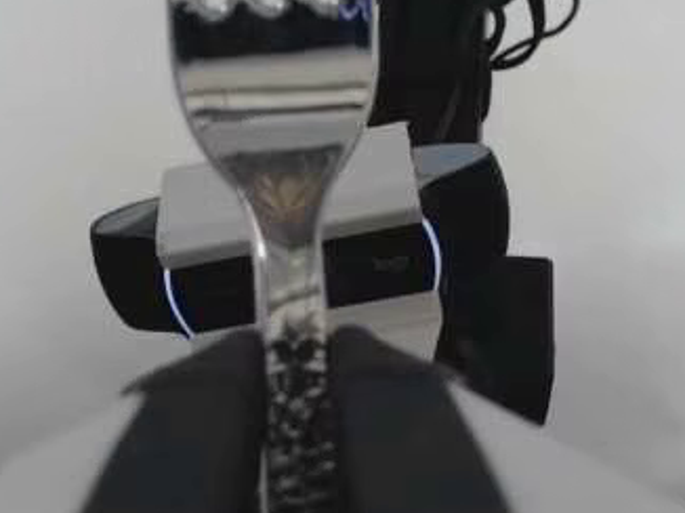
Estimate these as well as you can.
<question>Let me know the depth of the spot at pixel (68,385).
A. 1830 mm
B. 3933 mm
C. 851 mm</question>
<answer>C.</answer>
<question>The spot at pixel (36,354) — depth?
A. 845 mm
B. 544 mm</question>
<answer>A.</answer>
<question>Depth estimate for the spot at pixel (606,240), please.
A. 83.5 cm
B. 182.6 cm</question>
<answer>A.</answer>
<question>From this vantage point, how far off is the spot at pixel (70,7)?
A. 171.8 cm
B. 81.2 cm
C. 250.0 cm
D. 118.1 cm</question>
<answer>B.</answer>
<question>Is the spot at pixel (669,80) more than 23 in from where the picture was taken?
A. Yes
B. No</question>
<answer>A.</answer>
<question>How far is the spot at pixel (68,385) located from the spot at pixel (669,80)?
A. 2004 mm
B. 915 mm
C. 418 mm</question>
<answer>C.</answer>
